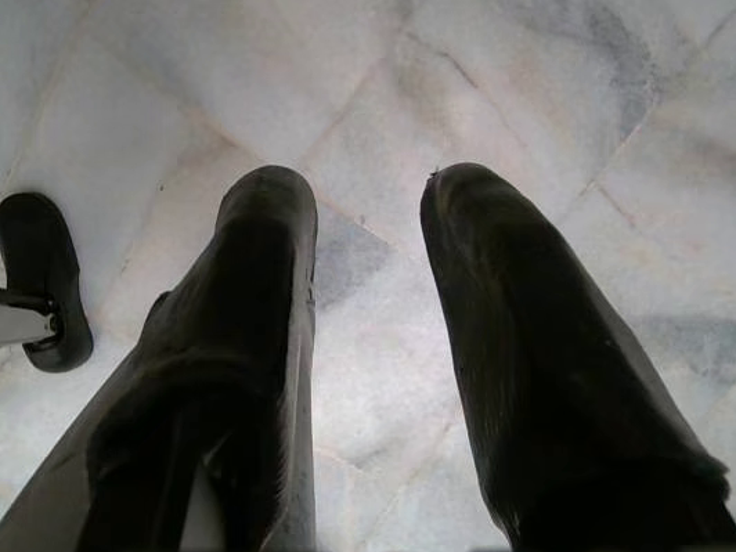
Q1. Quick one: depth of pixel (x=700, y=367)? (in m) Just the number.
A1. 0.721

Q2. Is pixel (x=454, y=480) further away from the camera than pixel (x=20, y=140)? Reply YES or NO.
A2. YES

Q3. So how far away from us is pixel (x=24, y=429) in this picture? (in m) Just the number.
A3. 0.639

Q4. What's the depth to pixel (x=7, y=466)? (in m) Just the number.
A4. 0.644

